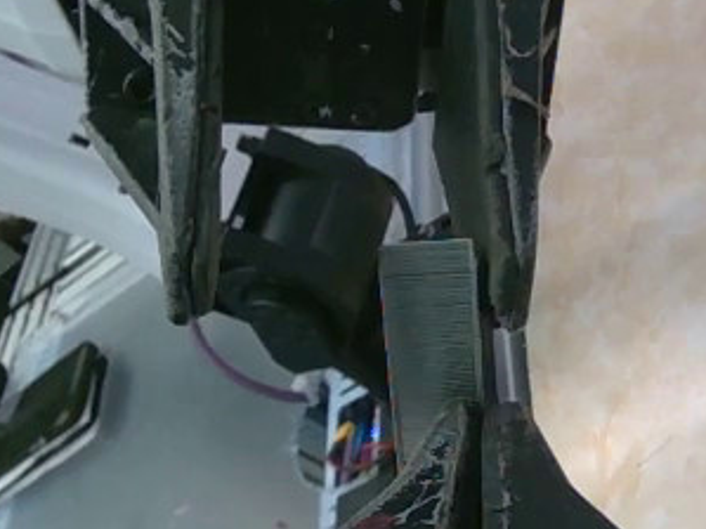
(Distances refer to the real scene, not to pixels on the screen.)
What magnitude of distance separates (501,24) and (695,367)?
1.022 feet

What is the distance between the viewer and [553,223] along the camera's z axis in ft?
1.769

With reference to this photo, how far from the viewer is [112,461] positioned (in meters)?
0.748

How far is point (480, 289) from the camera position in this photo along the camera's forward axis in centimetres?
13.7

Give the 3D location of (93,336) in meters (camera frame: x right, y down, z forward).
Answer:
(-0.209, 0.060, 0.886)

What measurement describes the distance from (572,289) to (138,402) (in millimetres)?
383

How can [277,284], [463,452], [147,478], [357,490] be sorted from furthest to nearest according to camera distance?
1. [147,478]
2. [357,490]
3. [277,284]
4. [463,452]

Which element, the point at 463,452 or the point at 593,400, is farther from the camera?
the point at 593,400

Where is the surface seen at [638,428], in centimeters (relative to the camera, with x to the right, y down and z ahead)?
(12.2, 7.0, 42.3)

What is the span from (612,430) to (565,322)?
0.073 meters

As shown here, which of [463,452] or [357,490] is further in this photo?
[357,490]

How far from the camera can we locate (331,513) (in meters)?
0.539

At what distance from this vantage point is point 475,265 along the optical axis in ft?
0.448

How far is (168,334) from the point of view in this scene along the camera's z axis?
0.790 metres

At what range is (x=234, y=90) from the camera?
19.9cm

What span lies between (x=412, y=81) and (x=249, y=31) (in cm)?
3.2

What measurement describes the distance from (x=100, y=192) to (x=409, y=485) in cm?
35.9

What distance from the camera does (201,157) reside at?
0.137 m

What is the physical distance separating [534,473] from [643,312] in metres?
0.365

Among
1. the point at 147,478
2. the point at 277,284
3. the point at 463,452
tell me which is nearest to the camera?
the point at 463,452

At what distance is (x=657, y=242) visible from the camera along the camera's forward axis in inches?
18.64

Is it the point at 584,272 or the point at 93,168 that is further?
the point at 584,272

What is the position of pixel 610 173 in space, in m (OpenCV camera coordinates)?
(0.136, -0.048, 0.524)
